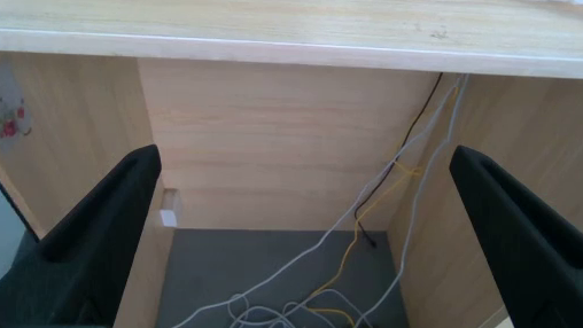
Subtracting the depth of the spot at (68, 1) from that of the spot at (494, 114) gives 43 centimeters.
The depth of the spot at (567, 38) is 35 centimeters.
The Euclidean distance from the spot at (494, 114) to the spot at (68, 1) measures 73 centimeters.
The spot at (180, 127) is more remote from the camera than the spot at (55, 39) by 63 centimeters.
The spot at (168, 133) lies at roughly 92 centimeters from the camera.
